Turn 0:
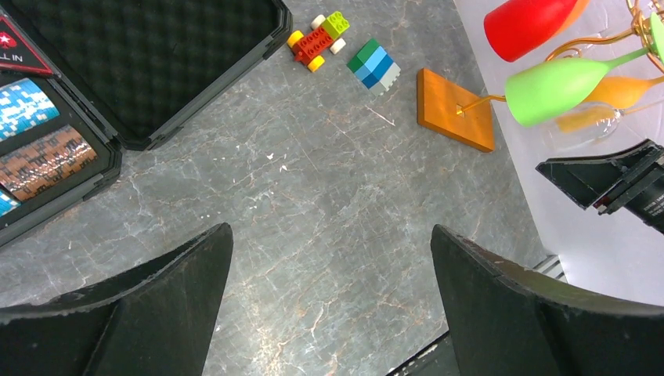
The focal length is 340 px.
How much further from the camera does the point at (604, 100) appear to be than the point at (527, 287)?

~46.8 cm

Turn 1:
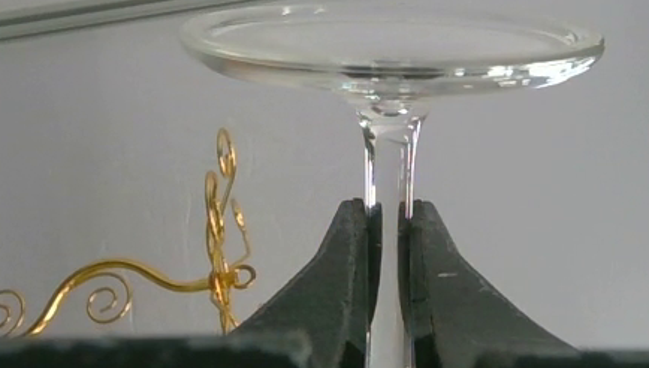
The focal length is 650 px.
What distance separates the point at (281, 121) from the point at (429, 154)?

~19.1 cm

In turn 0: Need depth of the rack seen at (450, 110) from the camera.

~68.4 cm

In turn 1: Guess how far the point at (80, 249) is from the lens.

~80.8 cm

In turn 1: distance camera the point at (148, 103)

~83.8 cm

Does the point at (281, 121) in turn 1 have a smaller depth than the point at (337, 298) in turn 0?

no

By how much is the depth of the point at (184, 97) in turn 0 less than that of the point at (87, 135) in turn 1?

50.0 cm

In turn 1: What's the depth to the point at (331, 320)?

~8.4 cm

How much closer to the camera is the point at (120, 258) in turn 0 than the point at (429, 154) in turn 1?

44.9 cm

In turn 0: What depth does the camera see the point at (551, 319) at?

~6.6 cm

